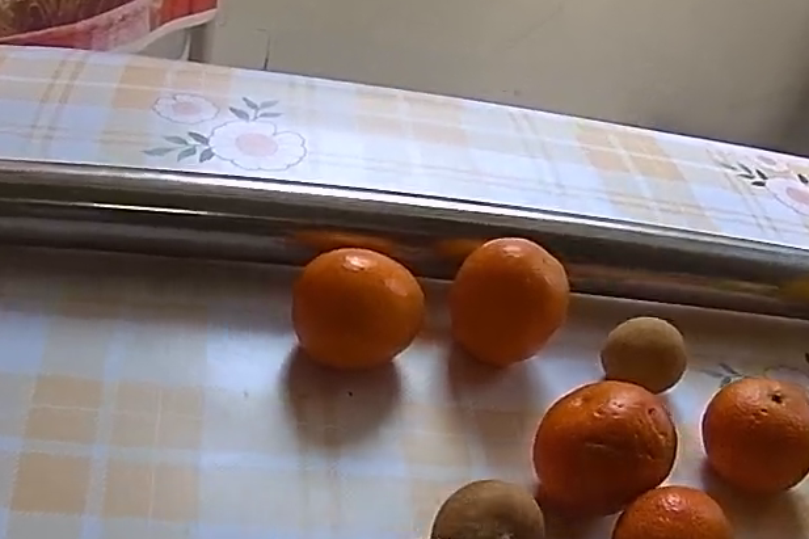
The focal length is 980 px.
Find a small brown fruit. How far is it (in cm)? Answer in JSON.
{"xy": [644, 352], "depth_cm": 30.9}
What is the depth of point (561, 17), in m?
1.43
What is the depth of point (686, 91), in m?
1.55
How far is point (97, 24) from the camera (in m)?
0.97
